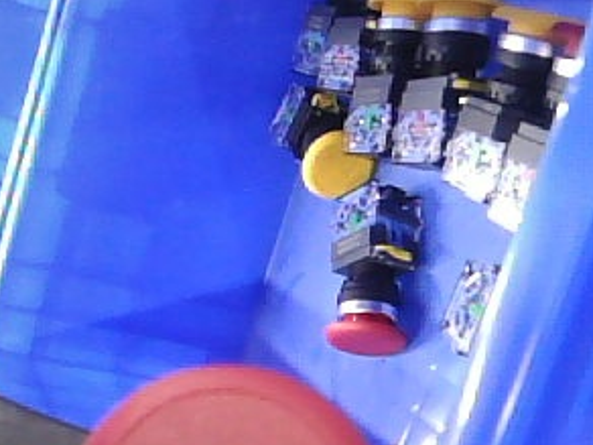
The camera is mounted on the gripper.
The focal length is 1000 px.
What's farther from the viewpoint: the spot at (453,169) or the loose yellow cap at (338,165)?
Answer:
loose yellow cap at (338,165)
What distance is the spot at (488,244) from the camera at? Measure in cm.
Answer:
43.1
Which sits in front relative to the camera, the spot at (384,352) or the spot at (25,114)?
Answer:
spot at (384,352)
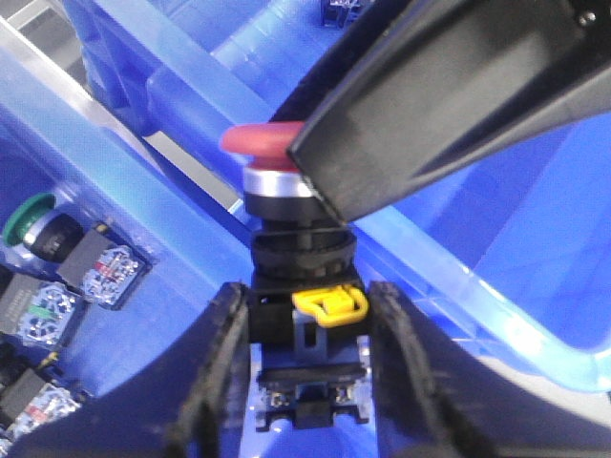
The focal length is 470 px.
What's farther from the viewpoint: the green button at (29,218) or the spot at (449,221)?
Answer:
spot at (449,221)
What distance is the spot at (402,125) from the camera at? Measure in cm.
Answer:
9.6
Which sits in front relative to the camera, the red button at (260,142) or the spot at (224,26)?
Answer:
red button at (260,142)
